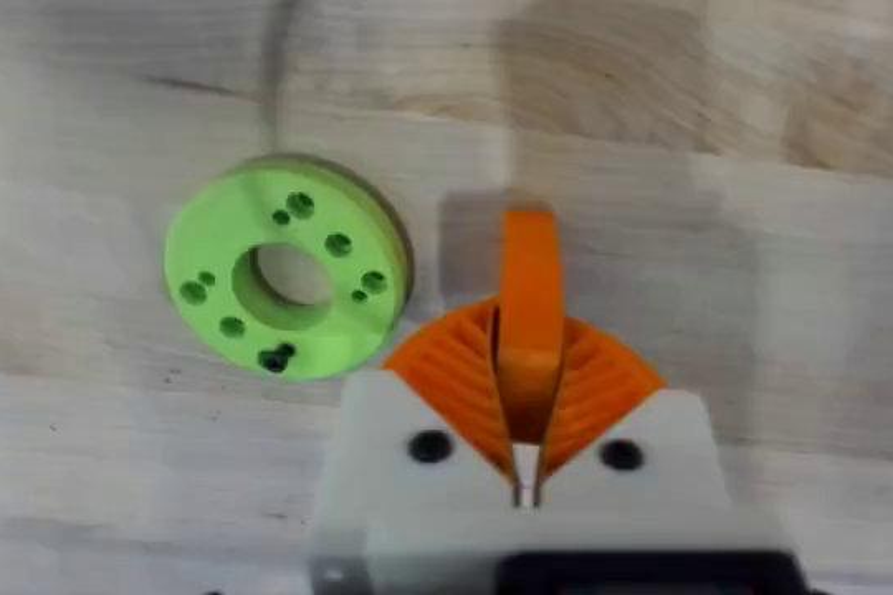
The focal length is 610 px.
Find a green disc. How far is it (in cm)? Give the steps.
Location: (280, 200)
Edge pixels: (209, 187), (372, 351)
Size in pixels = sqrt((372 - 209)**2 + (351 - 187)**2) = 231 px
Actual size ~ 8.4 cm
Depth = focal length * actual size / size in pixels = 610 * 8.4 / 231 = 22.2 cm
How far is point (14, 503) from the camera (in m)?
0.307
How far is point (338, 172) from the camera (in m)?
0.229
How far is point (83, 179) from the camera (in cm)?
23.0
